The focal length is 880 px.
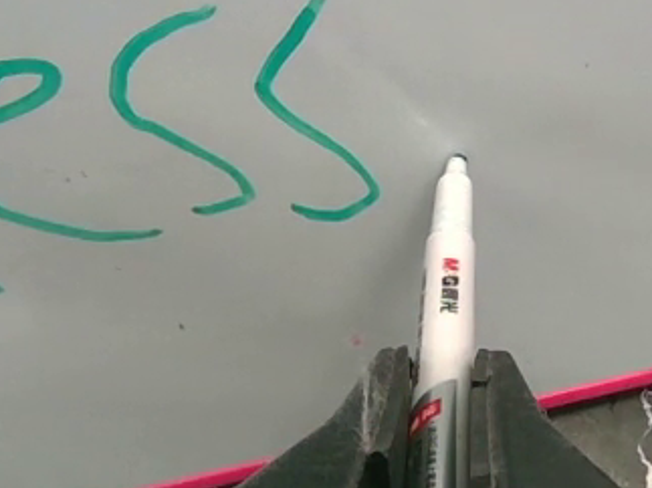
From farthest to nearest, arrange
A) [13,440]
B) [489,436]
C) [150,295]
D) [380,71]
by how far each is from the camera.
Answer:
[13,440] → [150,295] → [380,71] → [489,436]

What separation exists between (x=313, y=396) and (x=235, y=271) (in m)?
0.05

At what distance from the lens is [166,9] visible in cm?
16.8

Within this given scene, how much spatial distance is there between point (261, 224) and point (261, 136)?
23 mm

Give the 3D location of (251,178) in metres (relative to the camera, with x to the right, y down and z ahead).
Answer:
(-0.015, -0.014, 0.192)

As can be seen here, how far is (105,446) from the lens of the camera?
23.4 centimetres

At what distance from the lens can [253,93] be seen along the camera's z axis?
0.18 meters

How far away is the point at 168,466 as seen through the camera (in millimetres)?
240

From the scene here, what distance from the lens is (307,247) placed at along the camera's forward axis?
0.20m

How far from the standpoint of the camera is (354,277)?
21.1cm

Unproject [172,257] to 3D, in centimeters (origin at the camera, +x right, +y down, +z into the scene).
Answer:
(-3.2, 0.3, 20.2)

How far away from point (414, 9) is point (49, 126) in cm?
7.4

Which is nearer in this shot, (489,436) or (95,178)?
(489,436)

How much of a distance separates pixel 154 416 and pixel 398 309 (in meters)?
0.07

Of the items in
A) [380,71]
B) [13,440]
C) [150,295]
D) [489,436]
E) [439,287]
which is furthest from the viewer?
[13,440]

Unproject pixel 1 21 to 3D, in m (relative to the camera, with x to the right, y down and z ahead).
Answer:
(-0.055, -0.039, 0.167)

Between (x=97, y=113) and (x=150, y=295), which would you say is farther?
(x=150, y=295)

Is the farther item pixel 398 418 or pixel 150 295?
pixel 150 295

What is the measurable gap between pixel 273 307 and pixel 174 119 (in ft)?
0.18

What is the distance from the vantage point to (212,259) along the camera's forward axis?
0.20m

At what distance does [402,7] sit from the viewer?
0.17 metres

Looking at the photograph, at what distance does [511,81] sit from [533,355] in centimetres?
8.5

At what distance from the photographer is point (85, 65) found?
0.17m
